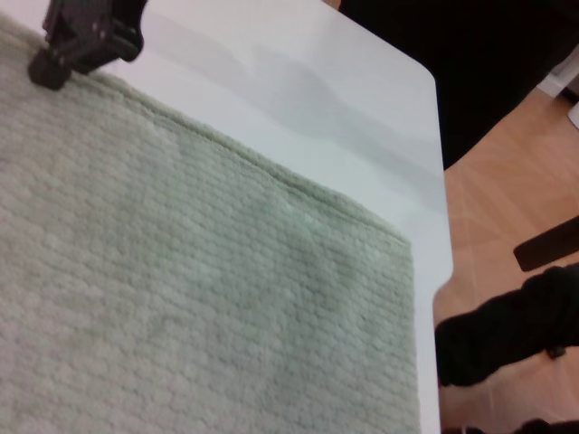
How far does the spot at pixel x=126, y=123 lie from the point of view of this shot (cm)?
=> about 36.5 cm
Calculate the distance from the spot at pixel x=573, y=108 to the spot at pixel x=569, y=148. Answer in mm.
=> about 377 mm
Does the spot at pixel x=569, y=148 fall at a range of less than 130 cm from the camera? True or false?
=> false
